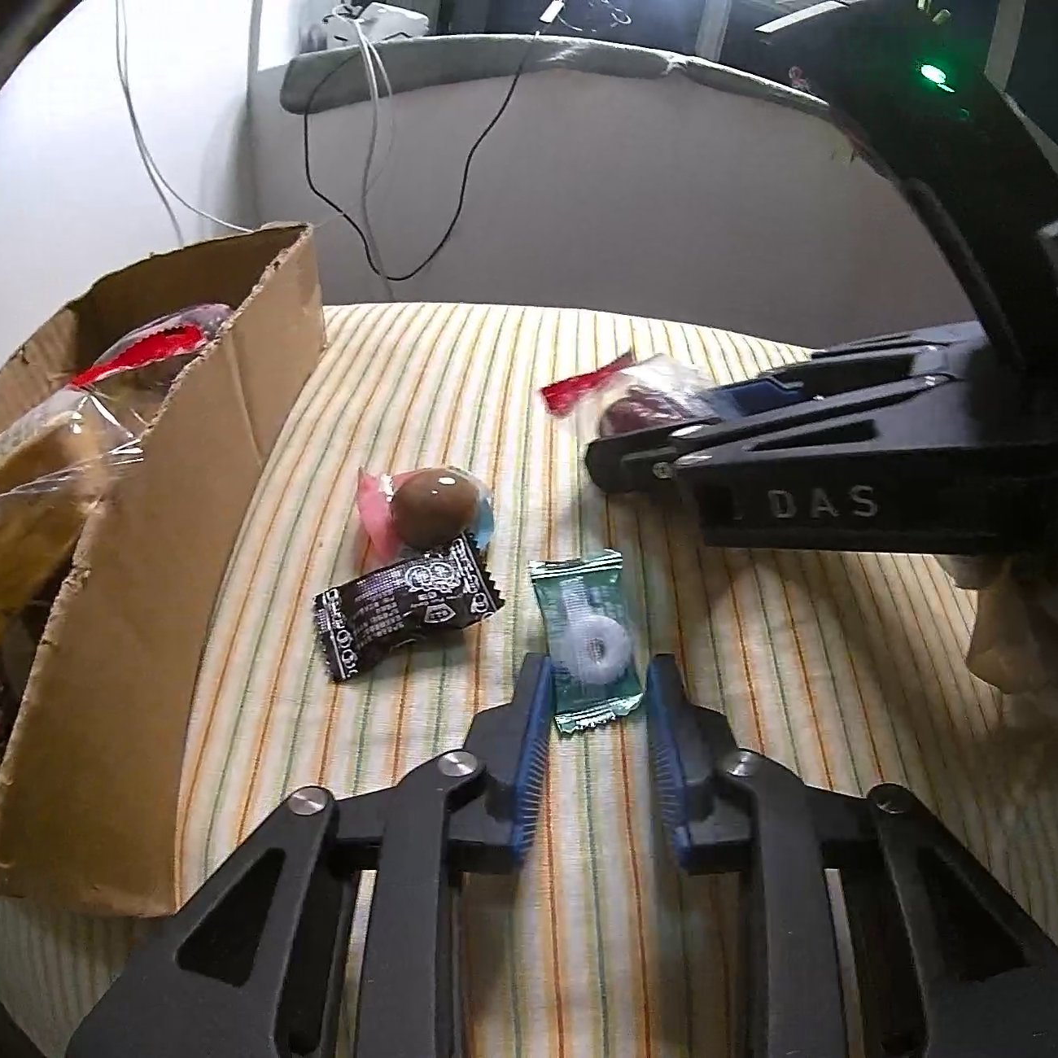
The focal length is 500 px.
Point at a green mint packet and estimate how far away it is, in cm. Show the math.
Position in the image: (579, 596)
Endpoints: (575, 559), (601, 723)
Size in the image = √((601 − 575)² + (723 − 559)²) = 166 px
Actual size ≈ 4.2 cm
Distance = focal length × actual size / size in the image = 500 × 4.2 / 166 = 12.7 cm
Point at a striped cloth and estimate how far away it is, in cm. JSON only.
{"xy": [833, 666], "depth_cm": 14.1}
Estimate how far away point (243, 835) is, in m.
0.082
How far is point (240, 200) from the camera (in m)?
0.354
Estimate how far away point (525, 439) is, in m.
0.182
